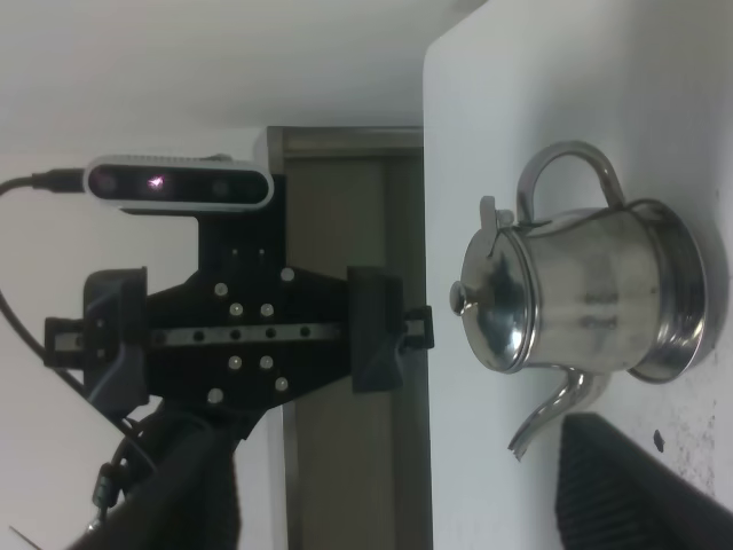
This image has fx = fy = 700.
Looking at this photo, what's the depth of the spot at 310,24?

About 63.1 cm from the camera.

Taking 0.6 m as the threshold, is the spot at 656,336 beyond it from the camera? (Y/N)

N.

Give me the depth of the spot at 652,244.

Estimated at 35.1 cm.

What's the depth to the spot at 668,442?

The depth is 37.3 cm.

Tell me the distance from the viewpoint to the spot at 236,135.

Estimated at 105.9 cm.

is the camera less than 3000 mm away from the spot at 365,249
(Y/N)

Y.

